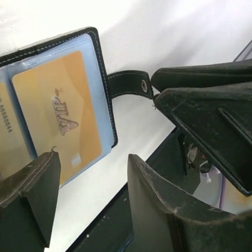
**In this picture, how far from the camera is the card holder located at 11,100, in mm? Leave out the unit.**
150

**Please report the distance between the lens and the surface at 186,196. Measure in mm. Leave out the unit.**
88

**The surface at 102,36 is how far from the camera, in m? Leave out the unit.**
0.211

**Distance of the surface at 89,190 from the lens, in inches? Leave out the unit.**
9.2

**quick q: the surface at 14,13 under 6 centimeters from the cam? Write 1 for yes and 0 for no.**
0

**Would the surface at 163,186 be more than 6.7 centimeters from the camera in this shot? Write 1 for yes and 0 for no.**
1

